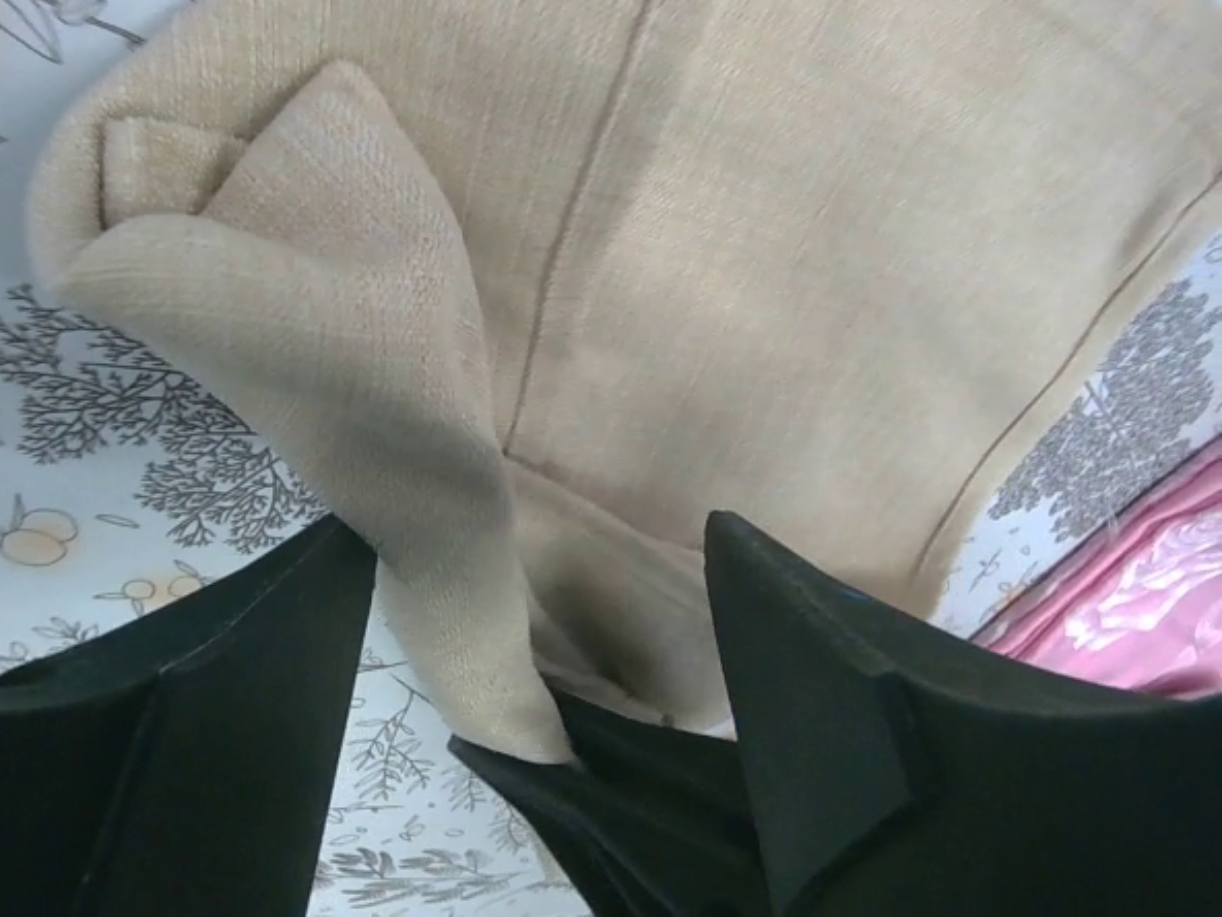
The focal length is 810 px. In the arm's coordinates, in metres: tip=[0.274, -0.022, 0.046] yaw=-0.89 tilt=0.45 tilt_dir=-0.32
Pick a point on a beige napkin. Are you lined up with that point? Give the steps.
Beige napkin: pixel (576, 240)
Going straight down, the gripper lands at: (528, 510)
Error right in the image ≈ 0.020 m
Error up in the image ≈ 0.040 m
Image right, in the arm's axes = (cos(yaw), sin(yaw)) = (cos(-0.89), sin(-0.89)) = (0.629, -0.777)
Image up, in the arm's axes = (-sin(yaw), cos(yaw)) = (0.777, 0.629)
Move = error right × image right + error up × image up = 0.020 × (0.629, -0.777) + 0.040 × (0.777, 0.629) = (0.044, 0.010) m
New position = tip + move = (0.274, -0.022) + (0.044, 0.010) = (0.318, -0.012) m
Distance to move = √(0.044² + 0.010²) = 0.045 m
Lined up (within 0.02 m)? 0.045 ≥ 0.02, so no
